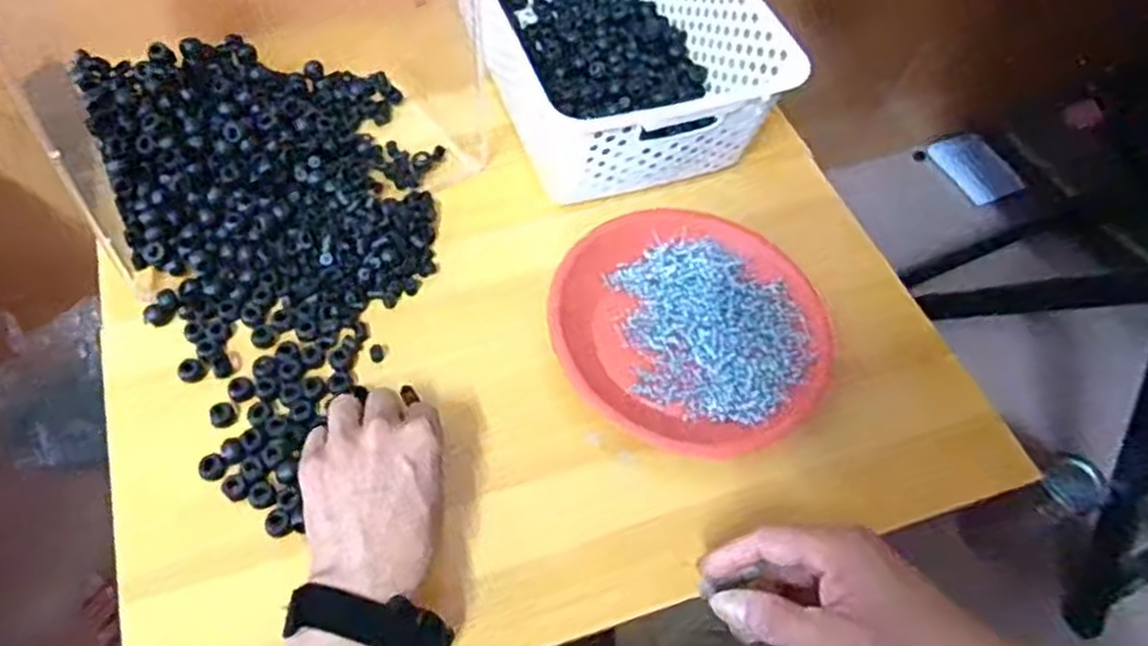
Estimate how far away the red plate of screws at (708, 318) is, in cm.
56.6
